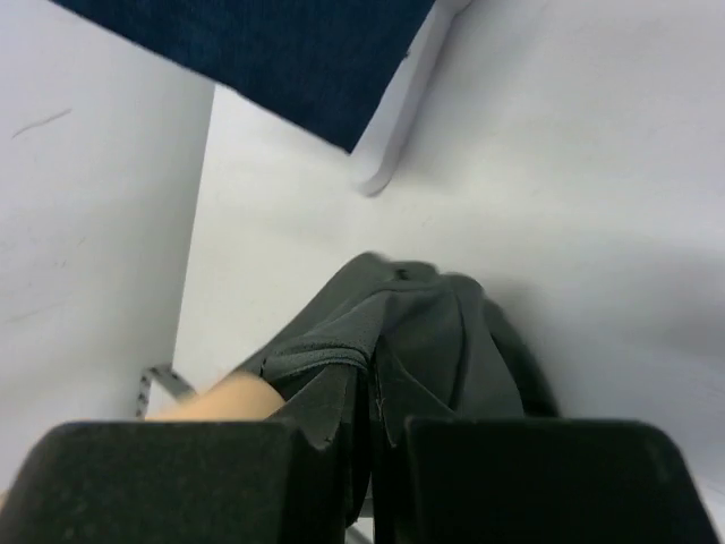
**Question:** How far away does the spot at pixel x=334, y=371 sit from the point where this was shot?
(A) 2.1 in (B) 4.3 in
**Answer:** B

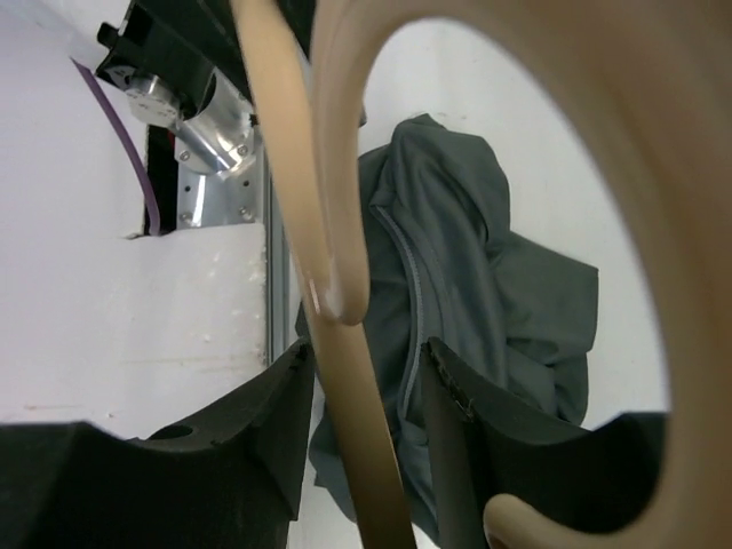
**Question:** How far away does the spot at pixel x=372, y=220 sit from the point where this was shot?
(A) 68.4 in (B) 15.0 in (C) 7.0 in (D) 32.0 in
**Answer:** B

